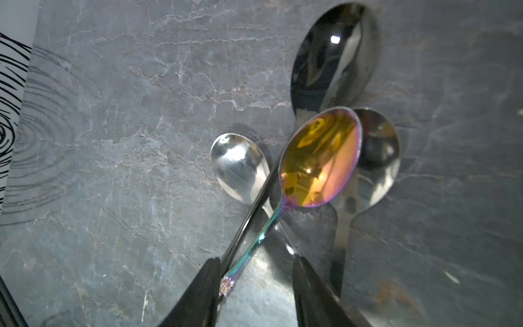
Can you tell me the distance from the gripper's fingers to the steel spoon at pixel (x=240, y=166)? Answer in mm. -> 52
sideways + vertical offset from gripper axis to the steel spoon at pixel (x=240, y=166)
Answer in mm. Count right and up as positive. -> [-10, 36]
